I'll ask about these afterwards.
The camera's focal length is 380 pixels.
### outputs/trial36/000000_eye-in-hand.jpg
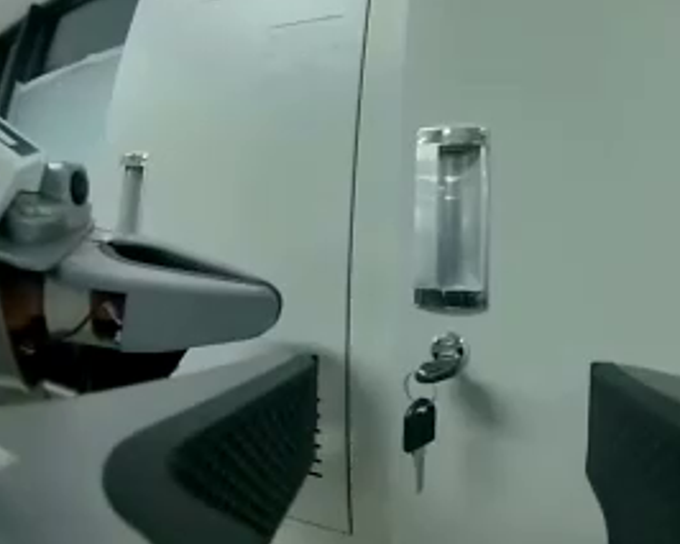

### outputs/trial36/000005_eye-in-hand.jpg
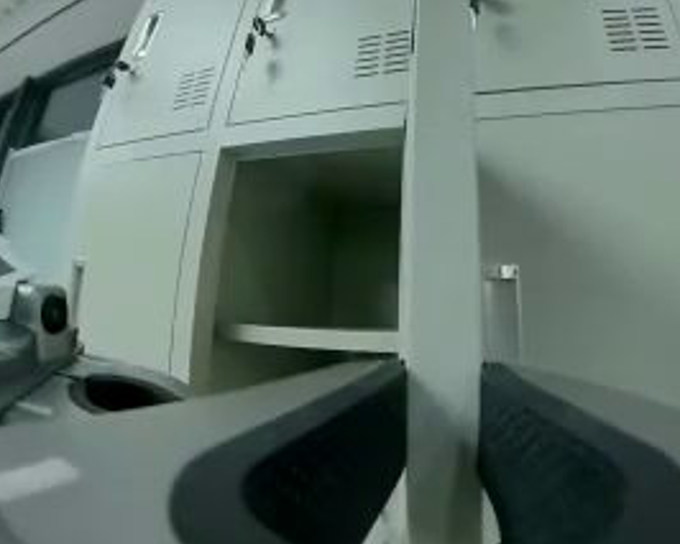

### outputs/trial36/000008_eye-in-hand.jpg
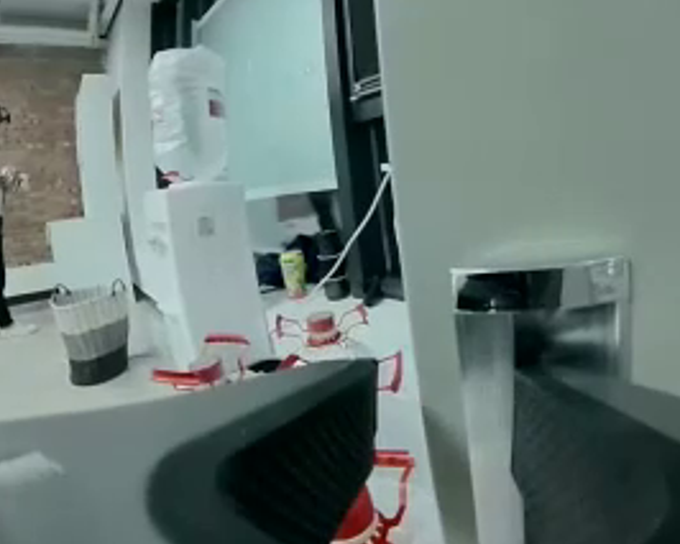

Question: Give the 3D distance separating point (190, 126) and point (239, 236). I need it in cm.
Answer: Roughly 39.8 cm in a straight line.

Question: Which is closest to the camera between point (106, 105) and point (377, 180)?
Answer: Point (377, 180), by the look of it.

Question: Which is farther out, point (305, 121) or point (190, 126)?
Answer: It would be point (305, 121).

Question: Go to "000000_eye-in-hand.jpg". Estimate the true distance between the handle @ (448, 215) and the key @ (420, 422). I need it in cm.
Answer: approx 11.4 cm

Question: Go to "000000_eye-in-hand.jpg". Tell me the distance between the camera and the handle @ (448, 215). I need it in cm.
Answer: 21.9 cm or so.

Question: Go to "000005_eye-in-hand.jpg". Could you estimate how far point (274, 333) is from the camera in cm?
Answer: Its depth is about 42.0 cm.

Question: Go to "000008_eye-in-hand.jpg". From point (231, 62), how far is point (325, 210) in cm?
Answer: Just about 118.6 cm.

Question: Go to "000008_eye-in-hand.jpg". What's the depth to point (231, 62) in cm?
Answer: Around 207.1 cm.

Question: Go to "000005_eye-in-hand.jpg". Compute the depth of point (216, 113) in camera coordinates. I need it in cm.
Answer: Looks like 49.1 cm.

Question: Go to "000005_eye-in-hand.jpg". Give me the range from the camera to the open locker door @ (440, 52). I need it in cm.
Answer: 11.1 cm from the camera.

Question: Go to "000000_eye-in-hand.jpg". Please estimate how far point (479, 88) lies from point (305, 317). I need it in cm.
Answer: Looks like 18.6 cm.

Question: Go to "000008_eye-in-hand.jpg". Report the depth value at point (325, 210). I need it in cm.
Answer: Roughly 164.1 cm from the viewpoint.

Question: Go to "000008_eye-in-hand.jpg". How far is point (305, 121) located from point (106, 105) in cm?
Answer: They're about 253.6 cm apart.

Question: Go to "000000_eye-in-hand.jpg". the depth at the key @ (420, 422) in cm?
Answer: 18.8 cm, roughly.

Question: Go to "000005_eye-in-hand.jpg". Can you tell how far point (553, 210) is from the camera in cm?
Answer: Depth: 30.1 cm.

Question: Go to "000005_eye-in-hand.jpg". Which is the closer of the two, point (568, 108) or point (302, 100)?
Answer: Point (568, 108) sits closer.

